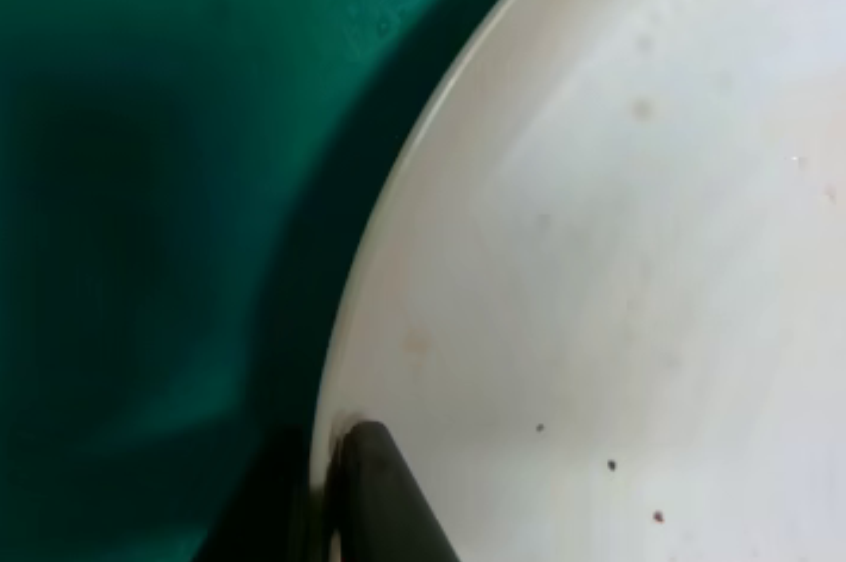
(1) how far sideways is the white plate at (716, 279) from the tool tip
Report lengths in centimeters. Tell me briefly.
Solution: From here, 5.4cm right.
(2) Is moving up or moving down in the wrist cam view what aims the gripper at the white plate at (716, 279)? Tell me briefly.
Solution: Up from the camera's view.
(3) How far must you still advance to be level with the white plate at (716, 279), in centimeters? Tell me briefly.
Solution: 1.8cm or so.
